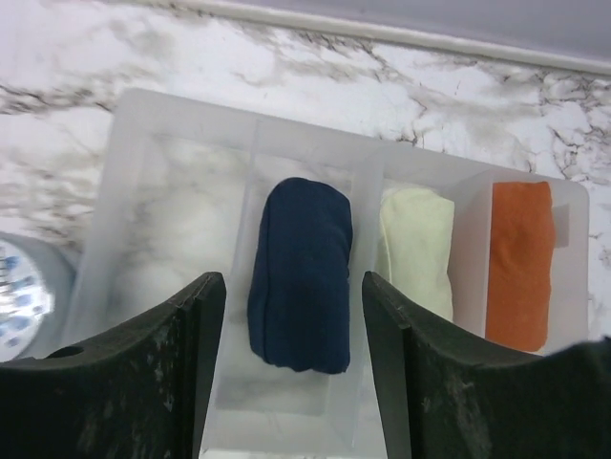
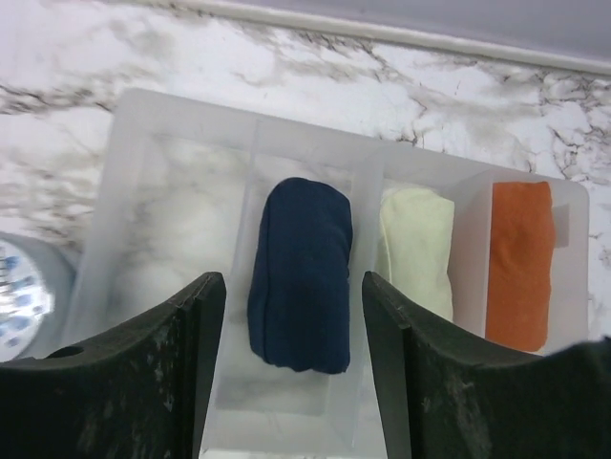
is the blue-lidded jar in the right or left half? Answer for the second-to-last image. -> left
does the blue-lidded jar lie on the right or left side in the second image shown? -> left
